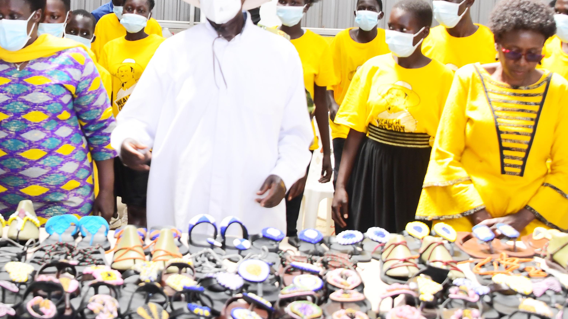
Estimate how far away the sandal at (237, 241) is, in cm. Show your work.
Opposite edges: (234, 216), (234, 249)
True span: about 10.2 cm
Span in pixels = 249 - 216 = 33 px
Focal length: about 960 px
Depth = focal length * true span / span in pixels = 960 * 10.2 / 33 = 296.7 cm
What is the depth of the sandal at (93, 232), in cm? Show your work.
Opposite edges: (93, 215), (93, 245)
True span: about 9.8 cm
Span in pixels = 245 - 215 = 30 px
Depth = focal length * true span / span in pixels = 960 * 9.8 / 30 = 313.6 cm
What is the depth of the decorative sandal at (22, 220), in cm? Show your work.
Opposite edges: (24, 199), (23, 241)
True span: about 13.7 cm
Span in pixels = sqrt((24 - 23)^2 + (241 - 199)^2) = 42 px
Depth = focal length * true span / span in pixels = 960 * 13.7 / 42 = 313.1 cm
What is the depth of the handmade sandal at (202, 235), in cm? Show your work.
Opposite edges: (197, 215), (197, 251)
True span: about 11.5 cm
Span in pixels = 251 - 215 = 36 px
Depth = focal length * true span / span in pixels = 960 * 11.5 / 36 = 306.7 cm
